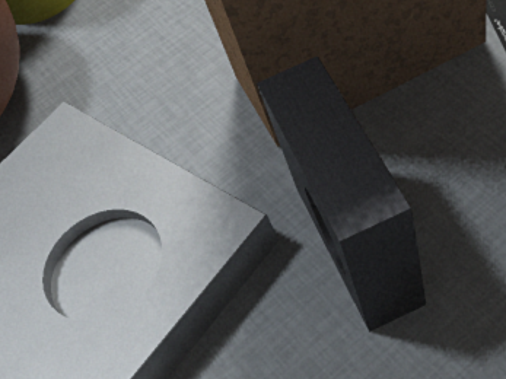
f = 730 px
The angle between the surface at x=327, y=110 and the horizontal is 0 degrees.
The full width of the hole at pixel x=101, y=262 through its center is 0.049 m.
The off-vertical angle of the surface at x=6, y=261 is 90 degrees.
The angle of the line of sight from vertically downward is 37 degrees.
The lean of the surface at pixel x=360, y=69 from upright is 0 degrees.
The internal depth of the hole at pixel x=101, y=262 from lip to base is 0.007 m.
